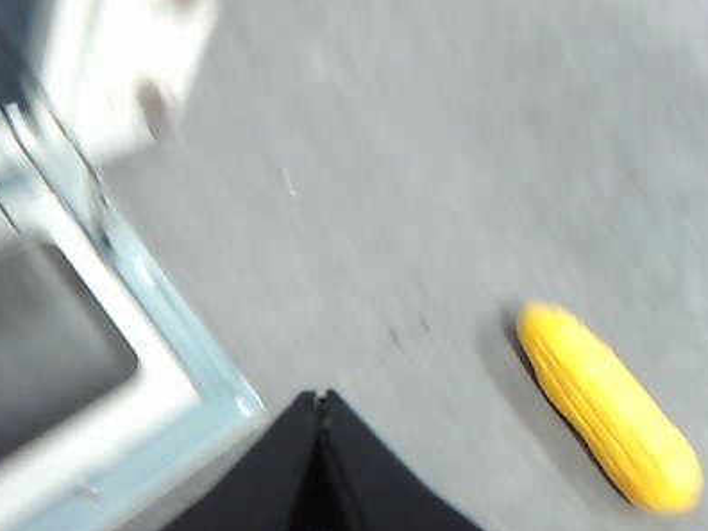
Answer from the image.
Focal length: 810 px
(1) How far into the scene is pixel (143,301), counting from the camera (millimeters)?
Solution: Roughly 403 mm from the viewpoint.
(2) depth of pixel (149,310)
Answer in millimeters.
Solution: 400 mm, roughly.
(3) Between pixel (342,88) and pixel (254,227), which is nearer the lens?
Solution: Pixel (254,227) is nearer the lens.
